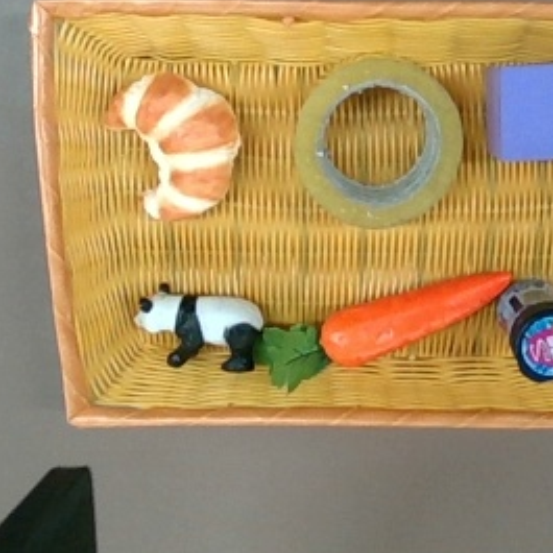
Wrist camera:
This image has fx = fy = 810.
If the photo were rotated 180 degrees, would the tape @ column 372, row 205 be to the left or right of the croissant @ column 188, row 126?
left
If this shot were displayed unmirrored, unlike a selfie preview, is the tape @ column 372, row 205 on the left or right of the blue cube @ column 539, row 105?
left
To find the croissant @ column 188, row 126 in a copy of this photo rotated 180 degrees, should you look on the left or right?
right
Where would the blue cube @ column 539, row 105 land, bottom or top, once the image is given a quarter-turn clockwise?
bottom
